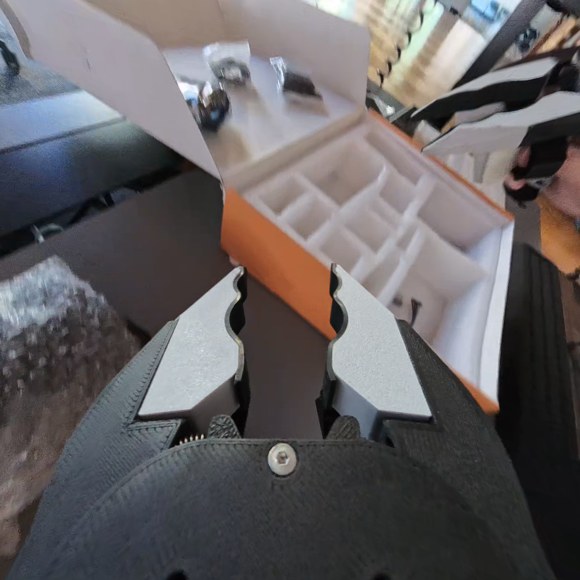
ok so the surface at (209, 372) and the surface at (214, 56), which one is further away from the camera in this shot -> The surface at (214, 56).
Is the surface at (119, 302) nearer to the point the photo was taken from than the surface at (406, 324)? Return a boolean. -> False
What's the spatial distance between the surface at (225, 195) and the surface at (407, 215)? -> 22.9 cm.
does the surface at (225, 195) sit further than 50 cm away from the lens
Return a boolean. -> False
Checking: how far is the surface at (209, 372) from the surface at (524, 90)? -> 31.1 cm.
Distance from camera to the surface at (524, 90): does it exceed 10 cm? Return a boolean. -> True
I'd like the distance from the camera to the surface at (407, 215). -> 31.2 cm.
